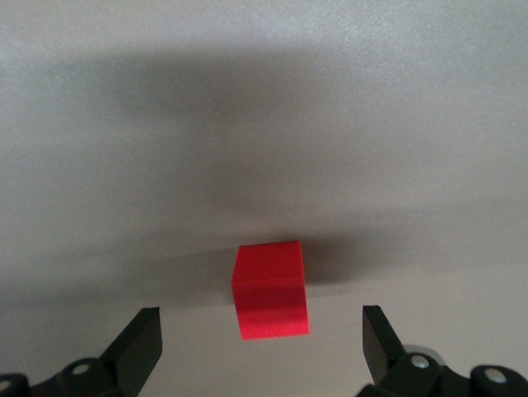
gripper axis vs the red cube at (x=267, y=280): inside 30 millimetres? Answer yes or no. Yes
